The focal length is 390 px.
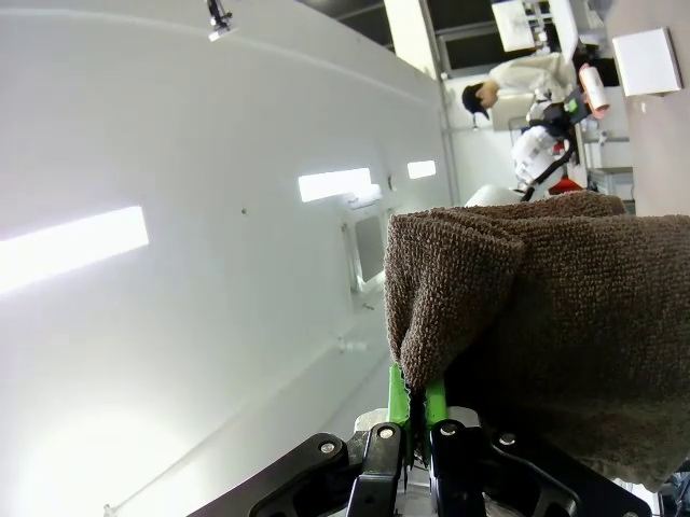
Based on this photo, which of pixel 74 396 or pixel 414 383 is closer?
pixel 414 383

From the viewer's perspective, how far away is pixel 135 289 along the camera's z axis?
151.6cm

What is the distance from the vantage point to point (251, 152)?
2155mm

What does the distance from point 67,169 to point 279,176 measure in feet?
4.372

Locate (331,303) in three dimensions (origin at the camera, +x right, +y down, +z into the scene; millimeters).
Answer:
(-54, 237, 2793)

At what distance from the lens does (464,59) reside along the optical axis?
197.68 inches

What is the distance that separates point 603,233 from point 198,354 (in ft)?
6.232

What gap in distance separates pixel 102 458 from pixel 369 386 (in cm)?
217.7

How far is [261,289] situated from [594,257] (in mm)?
2153

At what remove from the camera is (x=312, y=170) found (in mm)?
2649

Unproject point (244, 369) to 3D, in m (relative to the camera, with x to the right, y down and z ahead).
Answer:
(-0.512, 0.540, 2.036)

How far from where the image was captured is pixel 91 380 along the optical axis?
129.5 centimetres

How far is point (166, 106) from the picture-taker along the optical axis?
1638 millimetres

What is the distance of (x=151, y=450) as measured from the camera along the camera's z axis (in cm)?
149.4

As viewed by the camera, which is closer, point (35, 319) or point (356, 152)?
point (35, 319)

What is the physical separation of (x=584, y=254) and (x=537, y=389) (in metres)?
0.048

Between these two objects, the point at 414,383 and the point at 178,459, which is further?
the point at 178,459

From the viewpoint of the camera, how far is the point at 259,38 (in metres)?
2.196

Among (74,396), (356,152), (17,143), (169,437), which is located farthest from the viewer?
(356,152)

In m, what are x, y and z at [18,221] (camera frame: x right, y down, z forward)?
(-1.139, -0.173, 1.062)

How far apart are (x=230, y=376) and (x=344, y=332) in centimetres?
114.4

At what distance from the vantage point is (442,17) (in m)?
4.943

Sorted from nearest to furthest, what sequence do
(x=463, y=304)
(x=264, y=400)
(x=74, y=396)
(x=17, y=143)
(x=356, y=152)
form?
(x=463, y=304), (x=17, y=143), (x=74, y=396), (x=264, y=400), (x=356, y=152)
